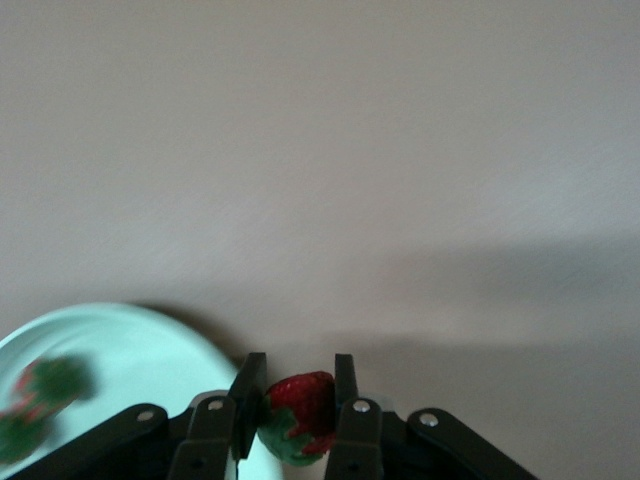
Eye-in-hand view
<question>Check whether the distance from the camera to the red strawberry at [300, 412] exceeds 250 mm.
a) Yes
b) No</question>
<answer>b</answer>
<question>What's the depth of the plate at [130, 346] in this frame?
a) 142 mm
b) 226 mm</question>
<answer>b</answer>
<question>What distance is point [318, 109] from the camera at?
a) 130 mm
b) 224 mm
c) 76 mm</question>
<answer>b</answer>
